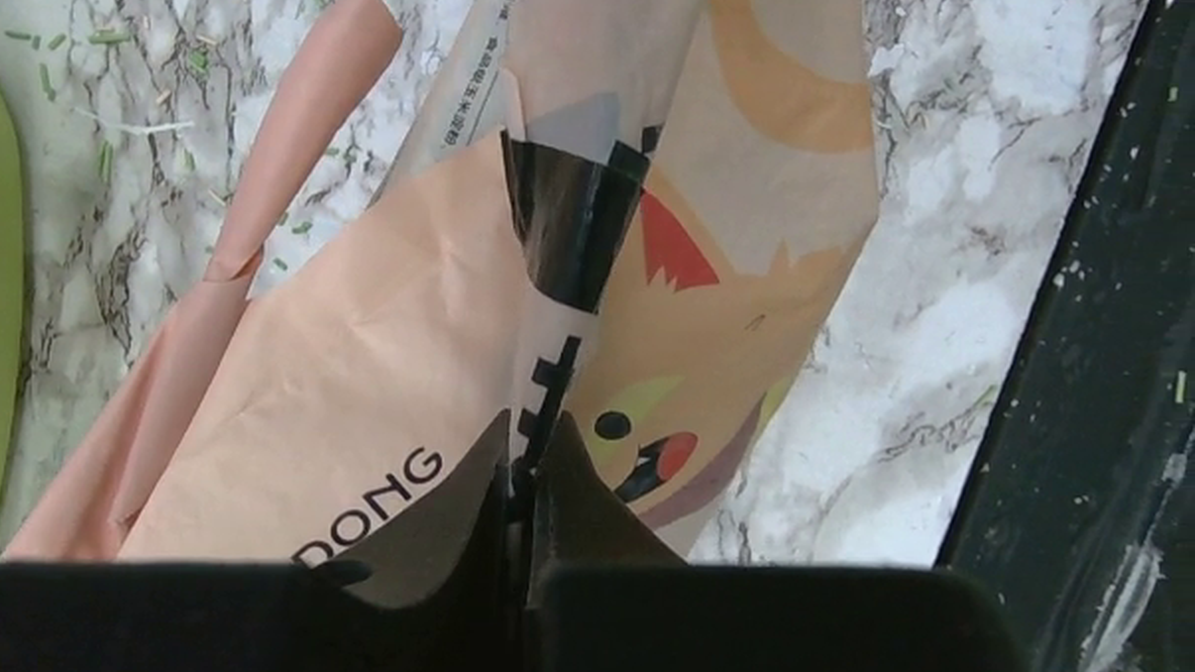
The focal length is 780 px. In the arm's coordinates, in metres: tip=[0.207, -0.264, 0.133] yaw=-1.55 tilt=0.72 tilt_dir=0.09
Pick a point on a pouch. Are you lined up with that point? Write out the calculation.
Pouch: pixel (423, 341)
Spot straight below the gripper: (566, 331)
Gap right in the image ≈ -0.021 m
Gap up in the image ≈ 0.015 m
Image right, in the arm's axes = (cos(yaw), sin(yaw)) = (cos(-1.55), sin(-1.55)) = (0.021, -1.000)
Image up, in the arm's axes = (-sin(yaw), cos(yaw)) = (1.000, 0.021)
Move = gap right * image right + gap up * image up = -0.021 * (0.021, -1.000) + 0.015 * (1.000, 0.021) = (0.015, 0.021) m
New position = tip + move = (0.207, -0.264) + (0.015, 0.021) = (0.222, -0.243) m
Distance to move = sqrt(0.015^2 + 0.021^2) = 0.026 m
Lined up (within 0.02 m)? 0.026 >= 0.02, so no
